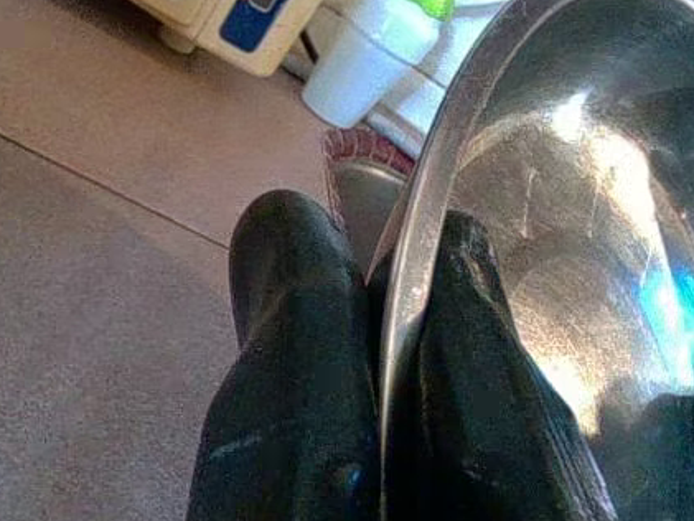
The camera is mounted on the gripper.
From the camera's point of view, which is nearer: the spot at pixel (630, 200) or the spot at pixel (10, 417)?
the spot at pixel (10, 417)
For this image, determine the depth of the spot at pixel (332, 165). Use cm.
35.2 cm
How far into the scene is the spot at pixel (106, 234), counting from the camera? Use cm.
19.2 cm
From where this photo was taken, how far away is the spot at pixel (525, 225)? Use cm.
14.7 cm
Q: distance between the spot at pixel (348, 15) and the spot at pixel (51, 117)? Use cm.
19.4 cm
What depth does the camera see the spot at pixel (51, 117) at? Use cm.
21.8 cm
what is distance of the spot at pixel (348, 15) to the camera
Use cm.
35.9 cm
